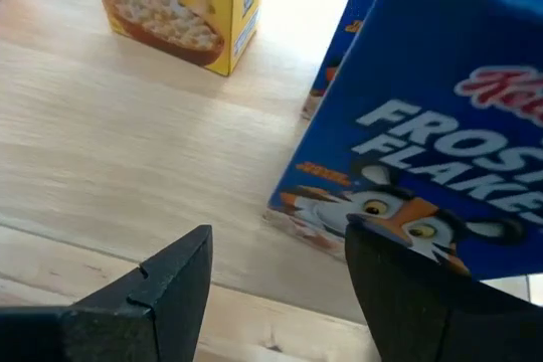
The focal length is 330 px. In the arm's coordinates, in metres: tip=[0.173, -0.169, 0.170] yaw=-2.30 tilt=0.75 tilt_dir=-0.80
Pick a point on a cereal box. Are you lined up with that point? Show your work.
Cereal box: pixel (392, 127)
Going straight down, the gripper lands at: (270, 256)
Error right in the image ≈ 0.016 m
Error up in the image ≈ 0.012 m
Image right, in the arm's axes = (cos(yaw), sin(yaw)) = (cos(-2.30), sin(-2.30)) = (-0.666, -0.746)
Image up, in the arm's axes = (-sin(yaw), cos(yaw)) = (0.746, -0.666)
Move = error right × image right + error up × image up = 0.016 × (-0.666, -0.746) + 0.012 × (0.746, -0.666) = (-0.002, -0.020) m
Goal = tip + move = (0.173, -0.169) + (-0.002, -0.020) = (0.171, -0.189) m
Distance to move = √((-0.002)² + (-0.020)²) = 0.02010 m
Lined up (within 0.02 m)? 0.02010 ≥ 0.02, so no
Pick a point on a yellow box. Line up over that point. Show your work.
Yellow box: pixel (198, 29)
Going straight down, the gripper lands at: (270, 256)
Error right in the image ≈ -0.036 m
Error up in the image ≈ 0.099 m
Image right, in the arm's axes = (cos(yaw), sin(yaw)) = (cos(-2.30), sin(-2.30)) = (-0.666, -0.746)
Image up, in the arm's axes = (-sin(yaw), cos(yaw)) = (0.746, -0.666)
Move = error right × image right + error up × image up = -0.036 × (-0.666, -0.746) + 0.099 × (0.746, -0.666) = (0.098, -0.039) m
Goal = tip + move = (0.173, -0.169) + (0.098, -0.039) = (0.271, -0.208) m
Distance to move = √(0.098² + (-0.039)²) = 0.105 m
Already lined up (within 0.02 m)? 0.105 ≥ 0.02, so no
